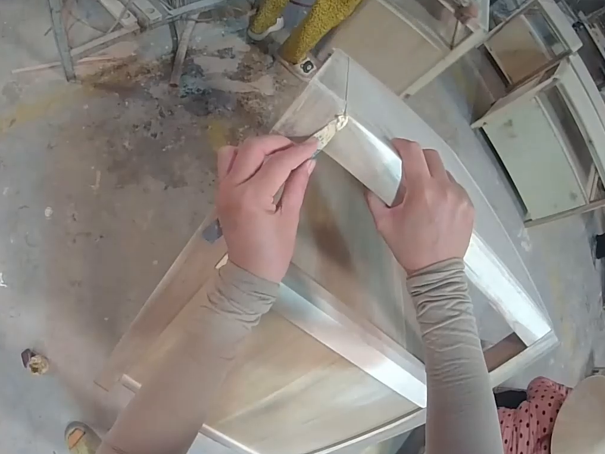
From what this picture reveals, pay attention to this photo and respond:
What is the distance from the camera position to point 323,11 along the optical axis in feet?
3.774

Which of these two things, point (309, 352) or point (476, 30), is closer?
point (309, 352)

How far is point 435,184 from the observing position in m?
0.301

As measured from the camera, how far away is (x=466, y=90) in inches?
84.29

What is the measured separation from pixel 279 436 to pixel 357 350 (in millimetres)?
314

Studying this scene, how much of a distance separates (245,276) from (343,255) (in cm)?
27.7

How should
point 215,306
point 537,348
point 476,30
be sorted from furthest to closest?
point 476,30 → point 537,348 → point 215,306

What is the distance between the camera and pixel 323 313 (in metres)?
0.416

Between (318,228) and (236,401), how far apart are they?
1.057ft

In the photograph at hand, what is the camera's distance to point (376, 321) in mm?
488

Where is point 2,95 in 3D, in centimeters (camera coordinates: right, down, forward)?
(-111.6, -52.8, 98.0)

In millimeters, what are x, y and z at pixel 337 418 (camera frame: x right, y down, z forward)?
(67, 316, 549)

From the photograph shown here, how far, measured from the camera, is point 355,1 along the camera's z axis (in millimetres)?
1093

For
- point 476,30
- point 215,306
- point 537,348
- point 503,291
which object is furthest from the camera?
point 476,30

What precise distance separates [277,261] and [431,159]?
0.167 meters

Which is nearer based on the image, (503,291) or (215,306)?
(215,306)

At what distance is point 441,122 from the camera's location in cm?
214.5

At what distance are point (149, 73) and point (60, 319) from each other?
0.984 metres

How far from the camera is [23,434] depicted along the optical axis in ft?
2.748

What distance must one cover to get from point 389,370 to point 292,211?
0.284 meters

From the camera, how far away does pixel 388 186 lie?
1.084ft

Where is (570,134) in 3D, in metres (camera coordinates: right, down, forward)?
(1.651, -0.559, 1.721)
